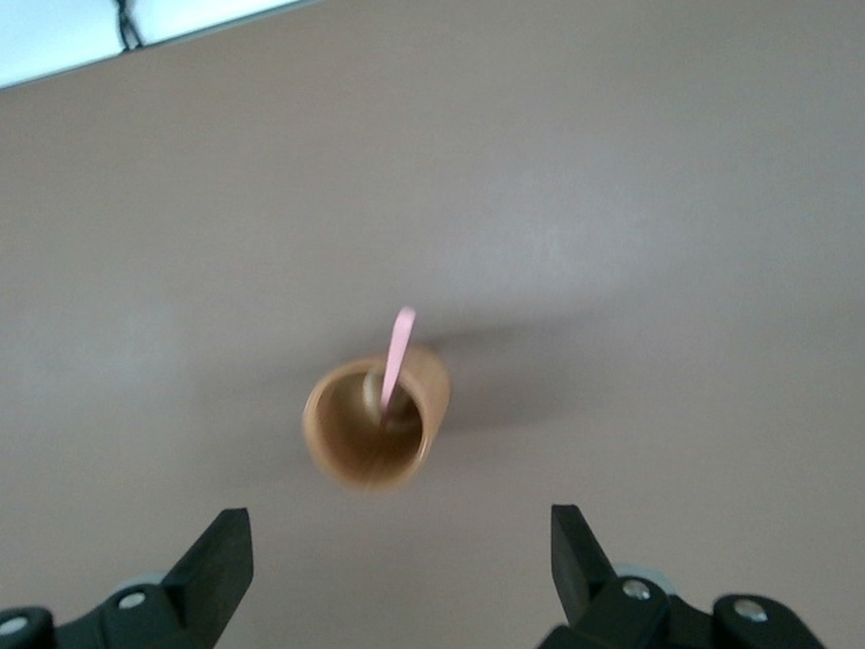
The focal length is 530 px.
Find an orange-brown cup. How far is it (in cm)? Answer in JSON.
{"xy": [371, 456], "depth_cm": 38.0}
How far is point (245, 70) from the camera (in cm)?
44.2
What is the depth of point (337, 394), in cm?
37.4
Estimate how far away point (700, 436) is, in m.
0.425
